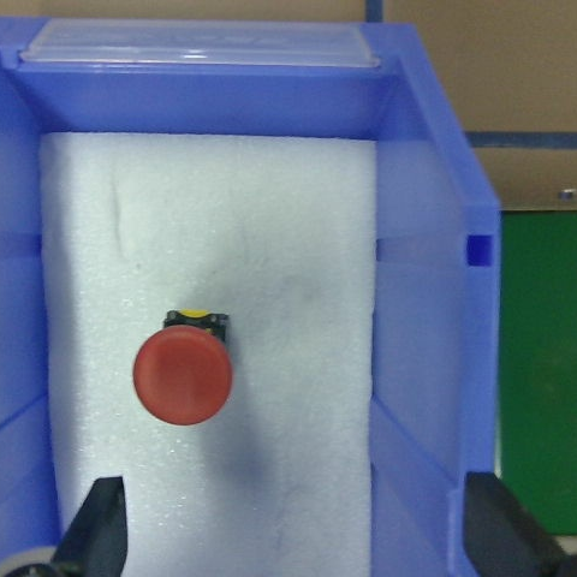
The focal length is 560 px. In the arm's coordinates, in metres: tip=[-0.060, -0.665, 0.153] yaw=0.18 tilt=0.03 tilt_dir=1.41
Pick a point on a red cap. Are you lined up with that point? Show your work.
Red cap: pixel (184, 373)
Spot straight below the gripper: (269, 386)
Error right in the picture ≈ -0.034 m
Error up in the picture ≈ 0.024 m
Picture right, in the arm's axes = (cos(yaw), sin(yaw)) = (cos(0.18), sin(0.18)) = (0.984, 0.179)
Picture up, in the arm's axes = (-sin(yaw), cos(yaw)) = (-0.179, 0.984)
Move = error right × picture right + error up × picture up = -0.034 × (0.984, 0.179) + 0.024 × (-0.179, 0.984) = (-0.038, 0.018) m
Goal = tip + move = (-0.060, -0.665) + (-0.038, 0.018) = (-0.098, -0.647) m
Length of the move = √((-0.038)² + 0.018²) = 0.042 m
Lined up (within 0.02 m)? 0.042 ≥ 0.02, so no
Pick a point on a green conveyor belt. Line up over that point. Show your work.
Green conveyor belt: pixel (563, 429)
Spot straight below the gripper: (269, 386)
Error right in the picture ≈ 0.133 m
Error up in the picture ≈ -0.014 m
Picture right, in the arm's axes = (cos(yaw), sin(yaw)) = (cos(0.18), sin(0.18)) = (0.984, 0.179)
Picture up, in the arm's axes = (-sin(yaw), cos(yaw)) = (-0.179, 0.984)
Move = error right × picture right + error up × picture up = 0.133 × (0.984, 0.179) + (-0.014) × (-0.179, 0.984) = (0.133, 0.010) m
Goal = tip + move = (-0.060, -0.665) + (0.133, 0.010) = (0.073, -0.655) m
Length of the move = √(0.133² + 0.010²) = 0.133 m
Already lined up (within 0.02 m)? 0.133 ≥ 0.02, so no
